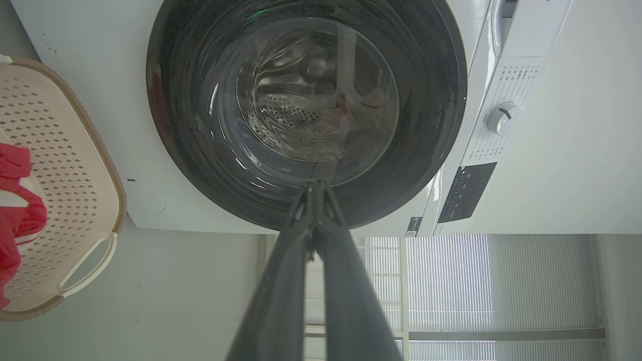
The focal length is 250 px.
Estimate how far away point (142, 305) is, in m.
0.692
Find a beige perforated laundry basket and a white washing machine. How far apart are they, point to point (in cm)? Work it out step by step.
Beige perforated laundry basket: pixel (64, 211), depth ~ 42.8 cm
White washing machine: pixel (85, 55), depth ~ 38.9 cm
Offset across the image ~ 27.5 cm
Depth offset = 42.8 - 38.9 = 3.9 cm
Total distance = sqrt(offset across the image**2 + depth offset**2) = sqrt(27.5**2 + 3.9**2) = 27.8 cm
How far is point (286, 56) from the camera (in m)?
0.423
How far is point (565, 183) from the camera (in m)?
0.530
